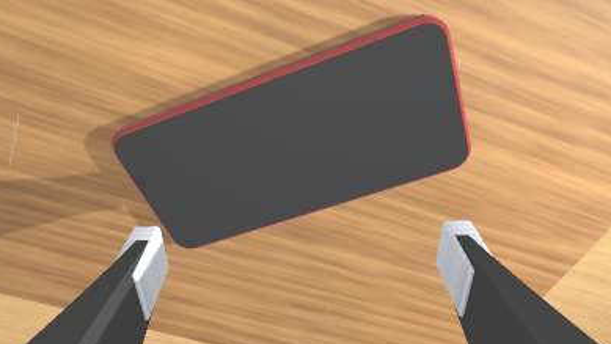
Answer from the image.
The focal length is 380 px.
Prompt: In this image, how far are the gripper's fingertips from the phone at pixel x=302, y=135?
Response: approx 5.6 cm

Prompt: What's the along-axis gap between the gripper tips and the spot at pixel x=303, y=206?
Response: 5.5 cm ahead.

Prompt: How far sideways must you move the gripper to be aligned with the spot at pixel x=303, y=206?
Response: 0.3 cm right to line up with the spot at pixel x=303, y=206.

